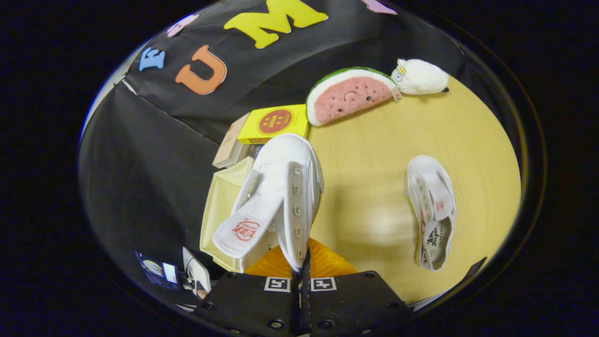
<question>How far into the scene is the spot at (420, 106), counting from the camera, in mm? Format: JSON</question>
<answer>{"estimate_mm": 284}</answer>
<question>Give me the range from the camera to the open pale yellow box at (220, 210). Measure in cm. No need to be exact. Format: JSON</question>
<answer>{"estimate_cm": 37}</answer>
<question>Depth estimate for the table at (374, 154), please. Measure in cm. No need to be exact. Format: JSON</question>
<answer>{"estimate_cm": 32}</answer>
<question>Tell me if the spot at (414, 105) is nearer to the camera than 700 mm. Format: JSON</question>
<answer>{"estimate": true}</answer>
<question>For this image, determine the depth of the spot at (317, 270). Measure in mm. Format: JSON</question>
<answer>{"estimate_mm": 79}</answer>
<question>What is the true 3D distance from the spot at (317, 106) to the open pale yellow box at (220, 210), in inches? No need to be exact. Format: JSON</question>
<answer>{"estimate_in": 17}</answer>
